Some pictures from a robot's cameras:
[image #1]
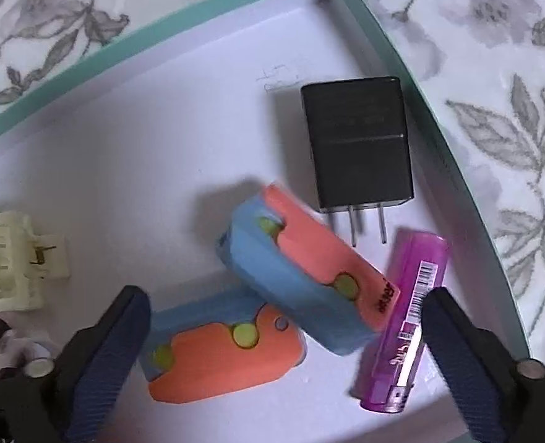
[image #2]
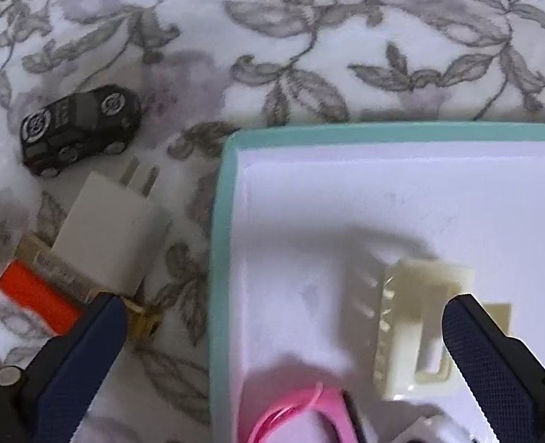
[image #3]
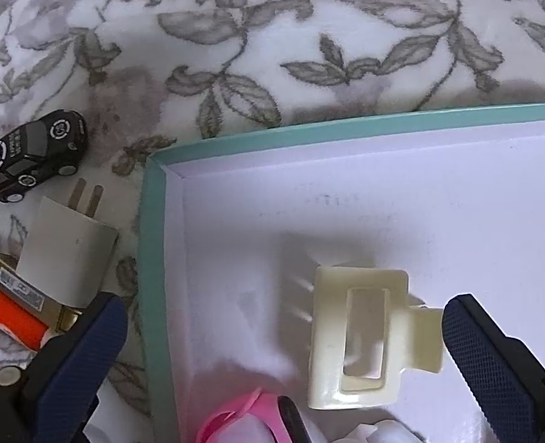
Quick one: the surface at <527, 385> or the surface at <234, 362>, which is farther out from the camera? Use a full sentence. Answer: Depth comparison of the surface at <234, 362> and the surface at <527, 385>: the farther is the surface at <234, 362>.
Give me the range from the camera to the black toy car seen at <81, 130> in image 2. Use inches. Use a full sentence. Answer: The distance from the camera to the black toy car seen at <81, 130> in image 2 is 6.5 inches.
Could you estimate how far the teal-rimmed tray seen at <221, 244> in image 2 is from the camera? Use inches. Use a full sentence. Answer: The camera sees the teal-rimmed tray seen at <221, 244> in image 2 at a depth of 5.5 inches.
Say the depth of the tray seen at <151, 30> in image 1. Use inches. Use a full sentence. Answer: Measured from the camera, the tray seen at <151, 30> in image 1 is 6.4 inches away.
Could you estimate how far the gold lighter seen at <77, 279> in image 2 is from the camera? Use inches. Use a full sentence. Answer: From where the picture was taken, the gold lighter seen at <77, 279> in image 2 is about 5.9 inches away.
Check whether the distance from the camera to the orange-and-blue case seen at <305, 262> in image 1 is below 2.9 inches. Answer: No
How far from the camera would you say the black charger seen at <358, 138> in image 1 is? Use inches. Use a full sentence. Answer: The black charger seen at <358, 138> in image 1 sits 5.5 inches from the camera.
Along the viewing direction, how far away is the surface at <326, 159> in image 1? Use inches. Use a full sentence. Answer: The camera sees the surface at <326, 159> in image 1 at a depth of 5.6 inches.
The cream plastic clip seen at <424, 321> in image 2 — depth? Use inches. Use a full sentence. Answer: The cream plastic clip seen at <424, 321> in image 2 has a depth from the camera of 4.8 inches.
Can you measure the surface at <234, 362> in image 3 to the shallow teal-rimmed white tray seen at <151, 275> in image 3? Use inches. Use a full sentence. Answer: The surface at <234, 362> in image 3 and the shallow teal-rimmed white tray seen at <151, 275> in image 3 sit about 2.0 inches from each other.
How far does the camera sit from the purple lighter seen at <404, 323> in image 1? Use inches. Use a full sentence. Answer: In camera coordinates, the purple lighter seen at <404, 323> in image 1 has a depth of 5.8 inches.
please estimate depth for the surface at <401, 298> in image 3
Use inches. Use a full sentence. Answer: The surface at <401, 298> in image 3 sits 5.0 inches from the camera.
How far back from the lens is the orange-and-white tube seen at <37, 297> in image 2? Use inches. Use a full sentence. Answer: The orange-and-white tube seen at <37, 297> in image 2 has a depth from the camera of 5.9 inches.
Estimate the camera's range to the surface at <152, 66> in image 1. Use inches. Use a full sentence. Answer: From the lens, the surface at <152, 66> in image 1 is about 7.3 inches away.
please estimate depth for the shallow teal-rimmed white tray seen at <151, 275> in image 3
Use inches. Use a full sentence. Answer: The shallow teal-rimmed white tray seen at <151, 275> in image 3 is at a depth of 5.7 inches.
